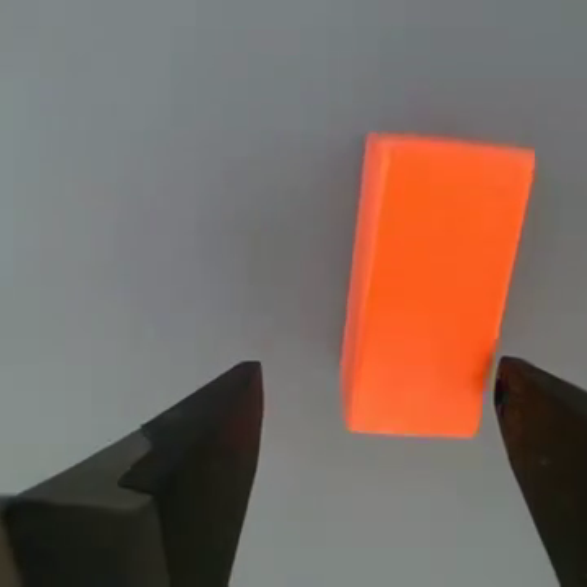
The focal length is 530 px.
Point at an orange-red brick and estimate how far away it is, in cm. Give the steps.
Location: (437, 286)
Opposite edges: (415, 436), (452, 140)
Apparent span = √((452 − 415)² + (436 − 140)²) = 298 px
True span ≈ 6.7 cm
Depth = focal length × true span / apparent span = 530 × 6.7 / 298 = 11.9 cm
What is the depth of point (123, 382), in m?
0.152
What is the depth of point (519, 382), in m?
0.094
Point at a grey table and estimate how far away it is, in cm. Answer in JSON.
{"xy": [49, 212], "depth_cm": 13.5}
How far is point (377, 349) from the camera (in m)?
0.118
